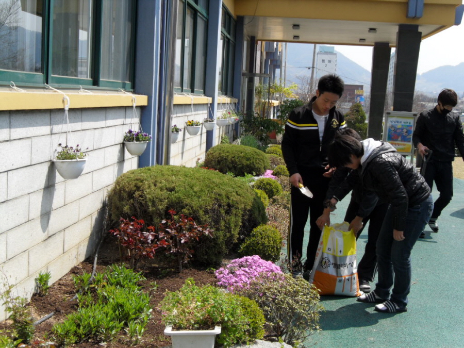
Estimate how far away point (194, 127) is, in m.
8.672
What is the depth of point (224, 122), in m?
11.445
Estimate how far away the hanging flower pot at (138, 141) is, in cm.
575.0
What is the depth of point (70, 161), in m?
4.016
